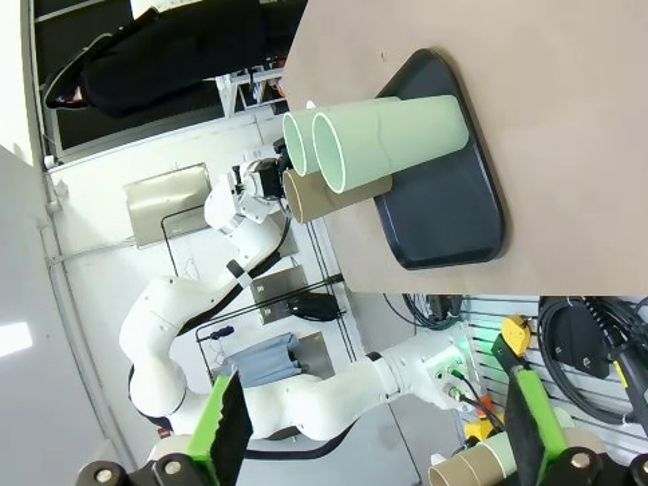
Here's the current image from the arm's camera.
<question>Looking at this photo, is pixel (604, 289) farther from the camera than pixel (180, 86)? True or false?</question>
<answer>False.</answer>
<question>How far do you reckon pixel (180, 86) is from pixel (604, 289)? [centimetres] Digits only.</question>
<answer>238</answer>
<question>Straight-line distance, pixel (572, 237) to pixel (230, 316)? [centimetres] Digits only.</question>
<answer>383</answer>
